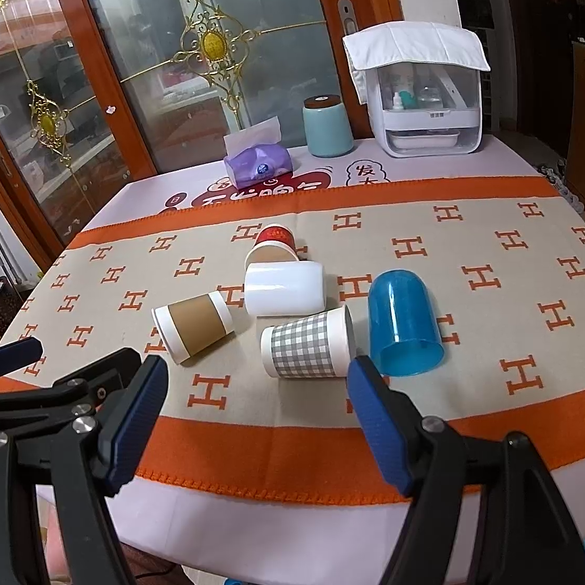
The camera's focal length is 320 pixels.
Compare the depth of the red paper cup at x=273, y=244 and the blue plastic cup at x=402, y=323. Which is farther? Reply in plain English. Between the red paper cup at x=273, y=244 and the blue plastic cup at x=402, y=323, the more distant from the lens is the red paper cup.
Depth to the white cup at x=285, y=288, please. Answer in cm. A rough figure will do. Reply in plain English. Measured from the camera, the white cup at x=285, y=288 is 36 centimetres away.
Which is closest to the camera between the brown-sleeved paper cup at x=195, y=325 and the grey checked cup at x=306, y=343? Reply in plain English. In this photo, of the brown-sleeved paper cup at x=195, y=325 and the grey checked cup at x=306, y=343, the one closer to the camera is the grey checked cup.
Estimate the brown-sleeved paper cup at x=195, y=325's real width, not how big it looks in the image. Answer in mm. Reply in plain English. The physical width of the brown-sleeved paper cup at x=195, y=325 comes out to 81 millimetres.
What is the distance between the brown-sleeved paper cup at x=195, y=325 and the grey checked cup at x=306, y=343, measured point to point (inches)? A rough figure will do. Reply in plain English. The brown-sleeved paper cup at x=195, y=325 and the grey checked cup at x=306, y=343 are 5 inches apart.
